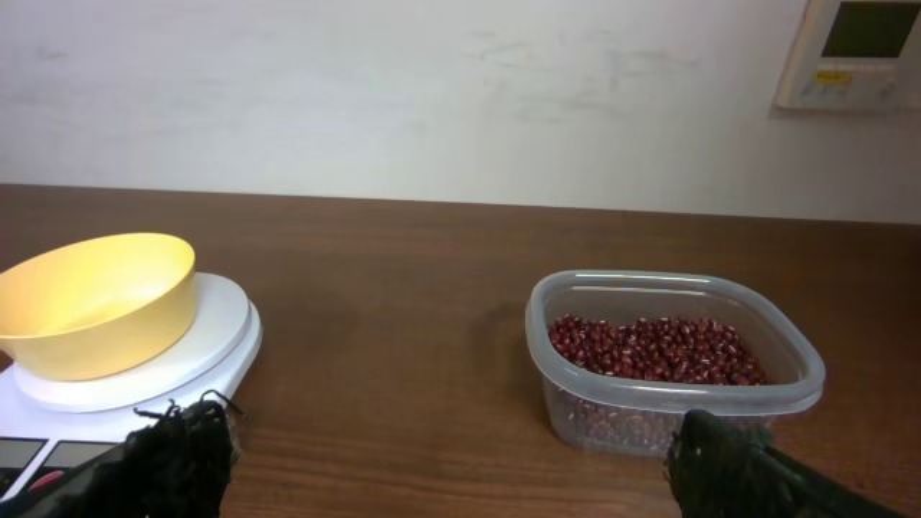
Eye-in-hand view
The Euclidean distance from the gripper fingertips to the scale at (x=68, y=419) is 295 millimetres.
Taken left-right from the claw, the pale yellow bowl at (x=97, y=297) is located 265 millimetres to the left.
Only counting the approach direction, the pale yellow bowl at (x=97, y=297) is forward of the fingertip plane by 223 millimetres.
